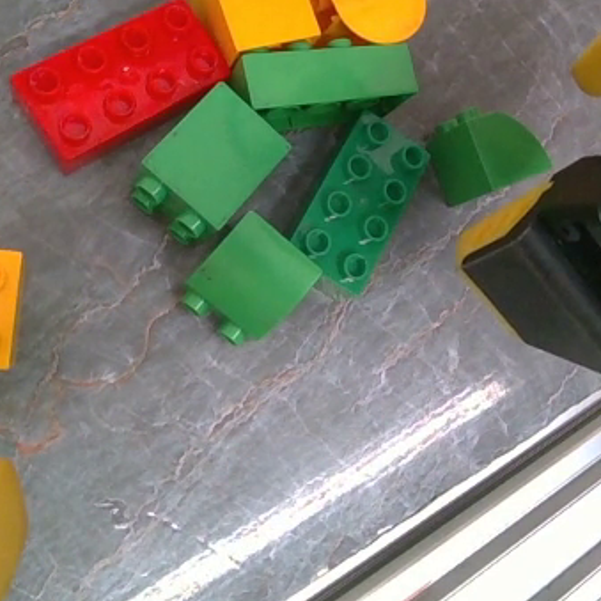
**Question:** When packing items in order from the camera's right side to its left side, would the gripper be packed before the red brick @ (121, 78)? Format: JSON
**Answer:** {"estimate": "yes"}

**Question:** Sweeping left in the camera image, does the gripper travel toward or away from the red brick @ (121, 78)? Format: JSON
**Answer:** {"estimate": "toward"}

